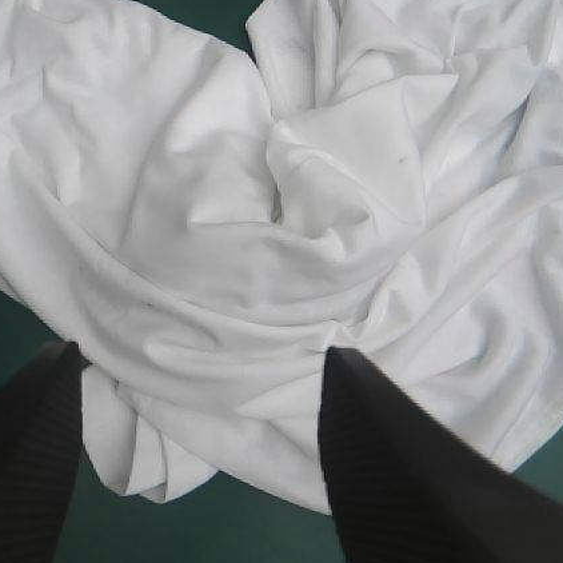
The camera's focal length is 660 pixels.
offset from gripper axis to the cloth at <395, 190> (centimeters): right 11.2 and down 4.3
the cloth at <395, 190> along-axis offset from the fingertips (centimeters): 25.0
